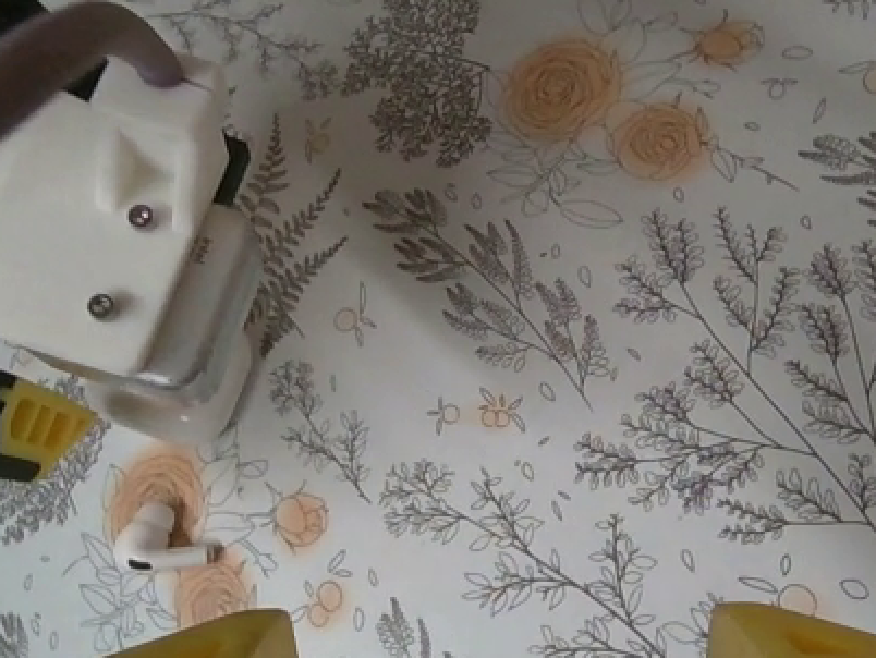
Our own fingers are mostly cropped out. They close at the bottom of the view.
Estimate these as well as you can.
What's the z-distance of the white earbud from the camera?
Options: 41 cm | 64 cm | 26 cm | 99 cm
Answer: 26 cm
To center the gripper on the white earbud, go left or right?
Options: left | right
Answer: left
